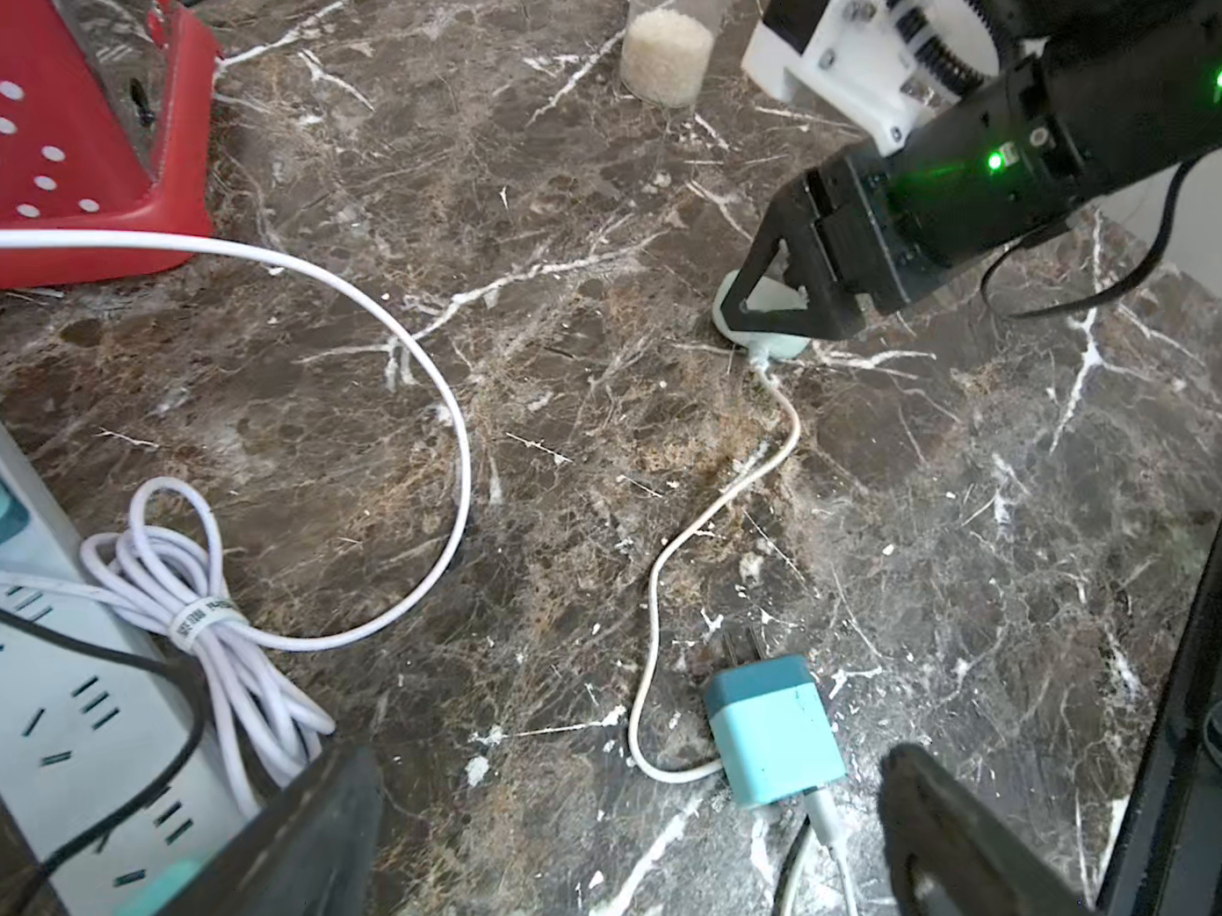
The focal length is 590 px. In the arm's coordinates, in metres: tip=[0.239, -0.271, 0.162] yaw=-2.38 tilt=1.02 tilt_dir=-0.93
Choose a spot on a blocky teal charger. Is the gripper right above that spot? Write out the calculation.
Blocky teal charger: pixel (778, 729)
Where the gripper would land: (549, 803)
Error right in the picture ≈ 0.084 m
Error up in the picture ≈ 0.023 m
Picture right, in the arm's axes = (cos(yaw), sin(yaw)) = (cos(-2.38), sin(-2.38)) = (-0.724, -0.690)
Picture up, in the arm's axes = (-sin(yaw), cos(yaw)) = (0.690, -0.724)
Move = error right · picture right + error up · picture up = 0.084 · (-0.724, -0.690) + 0.023 · (0.690, -0.724) = (-0.045, -0.075) m
New position = tip + move = (0.239, -0.271) + (-0.045, -0.075) = (0.194, -0.346) m
Length of the move = √((-0.045)² + (-0.075)²) = 0.087 m
Lined up (within 0.02 m)? 0.087 ≥ 0.02, so no
